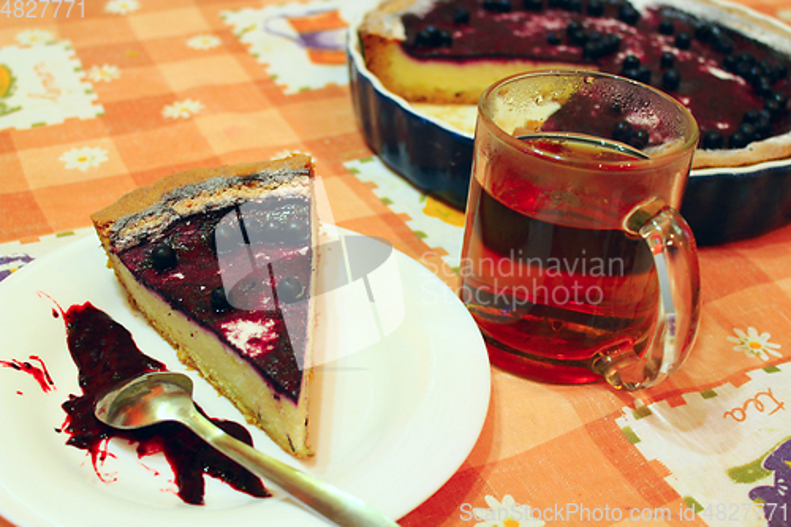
[request] Is it the glass mug handle located at (x=671, y=304) or the slice of blueberry pie located at (x=228, y=282) that's closer to the camera? Answer in JSON.
[reply] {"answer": "glass mug handle"}
[request] If I'm looking through this camera, how far away is pixel (x=252, y=263), in cm? No need to be exact. Answer in JSON.
[reply] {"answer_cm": 35}
[request] How far is pixel (x=34, y=348) from me, looking through this camera, in cm? No need to be exact. Answer in JSON.
[reply] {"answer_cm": 32}
[request] Measure how far the slice of blueberry pie located at (x=228, y=282) and pixel (x=674, y=291) are from each other. I need it in cm. No need to be exact. Answer in JSON.
[reply] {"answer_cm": 15}
[request] Can you measure the glass mug handle located at (x=671, y=304) to the glass mug located at (x=582, y=230), in cm? No need to be exact. Answer in JSON.
[reply] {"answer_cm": 4}
